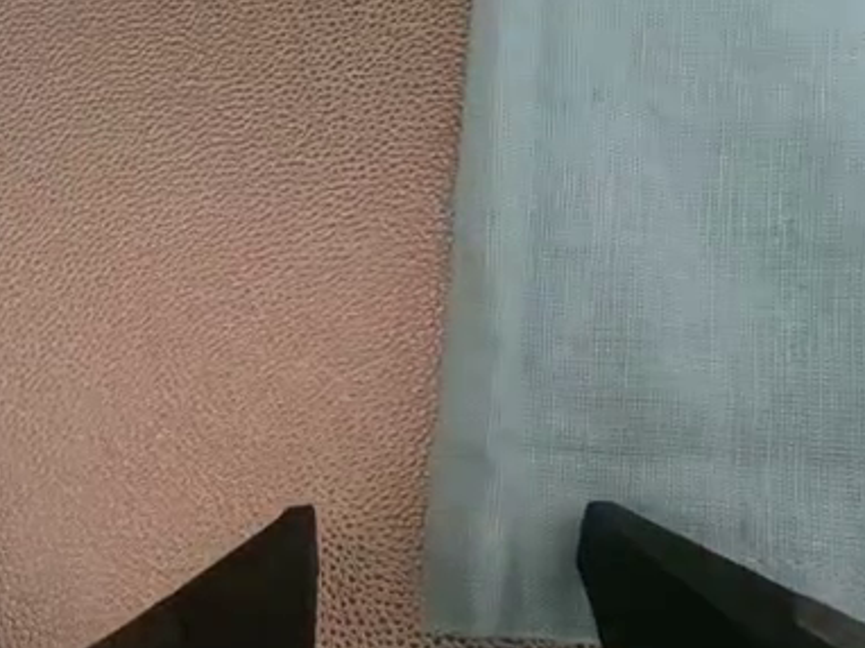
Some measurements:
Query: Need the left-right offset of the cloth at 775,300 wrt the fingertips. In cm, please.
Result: right 5.0 cm
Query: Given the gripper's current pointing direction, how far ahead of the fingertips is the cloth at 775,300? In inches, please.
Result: 0.6 in
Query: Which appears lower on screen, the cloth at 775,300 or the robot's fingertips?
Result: the robot's fingertips
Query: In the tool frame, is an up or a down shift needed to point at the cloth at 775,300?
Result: up
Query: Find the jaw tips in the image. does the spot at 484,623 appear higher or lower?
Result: lower
